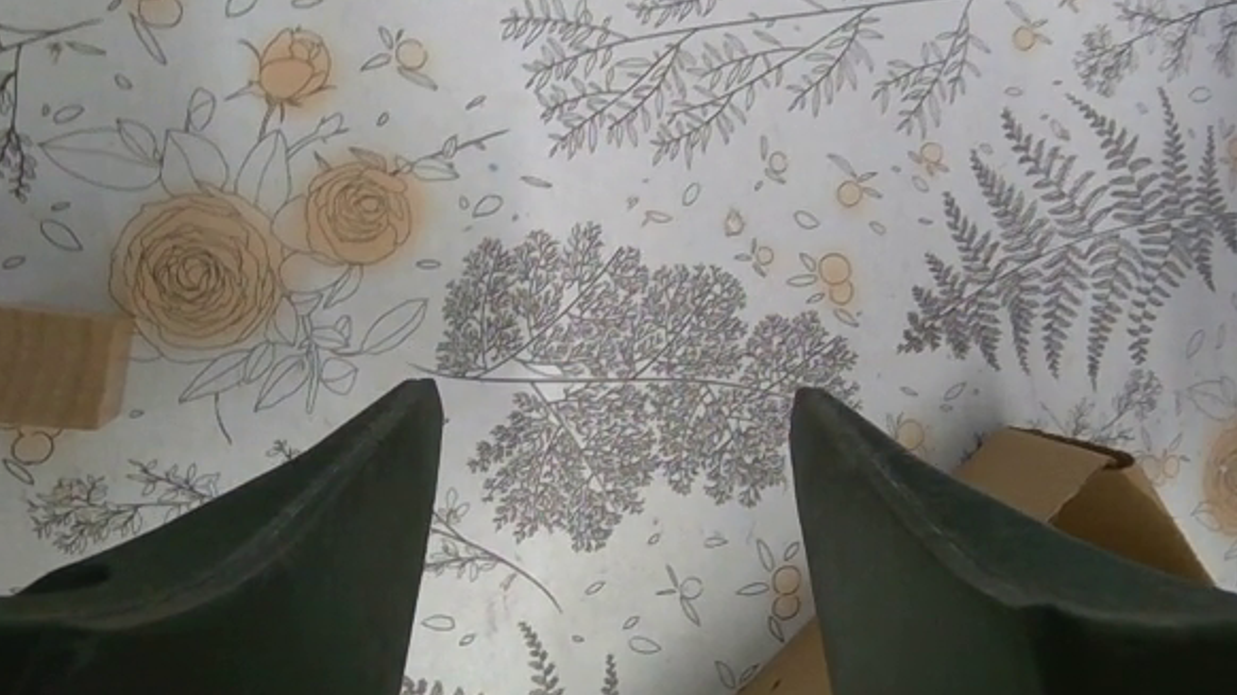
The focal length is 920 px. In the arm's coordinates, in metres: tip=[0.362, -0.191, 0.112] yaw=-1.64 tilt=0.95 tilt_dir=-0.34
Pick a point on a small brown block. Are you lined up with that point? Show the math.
Small brown block: at (49, 353)
Spot straight below the gripper: (490, 368)
Error right in the picture ≈ -0.099 m
Error up in the picture ≈ 0.005 m
Picture right, in the arm's axes = (cos(yaw), sin(yaw)) = (cos(-1.64), sin(-1.64)) = (-0.069, -0.998)
Picture up, in the arm's axes = (-sin(yaw), cos(yaw)) = (0.998, -0.069)
Move = error right × picture right + error up × picture up = -0.099 × (-0.069, -0.998) + 0.005 × (0.998, -0.069) = (0.012, 0.098) m
Target = tip + move = (0.362, -0.191) + (0.012, 0.098) = (0.374, -0.093) m
Distance to move = √(0.012² + 0.098²) = 0.099 m
Lined up (within 0.02 m)? 0.099 ≥ 0.02, so no
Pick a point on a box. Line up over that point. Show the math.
Box: at (1070, 481)
Spot straight below the gripper: (490, 368)
Error right in the picture ≈ 0.157 m
Error up in the picture ≈ -0.032 m
Picture right, in the arm's axes = (cos(yaw), sin(yaw)) = (cos(-1.64), sin(-1.64)) = (-0.069, -0.998)
Picture up, in the arm's axes = (-sin(yaw), cos(yaw)) = (0.998, -0.069)
Move = error right × picture right + error up × picture up = 0.157 × (-0.069, -0.998) + (-0.032) × (0.998, -0.069) = (-0.043, -0.154) m
Target = tip + move = (0.362, -0.191) + (-0.043, -0.154) = (0.319, -0.345) m
Distance to move = √((-0.043)² + (-0.154)²) = 0.160 m
Lined up to begin with (within 0.02 m)? 0.160 ≥ 0.02, so no
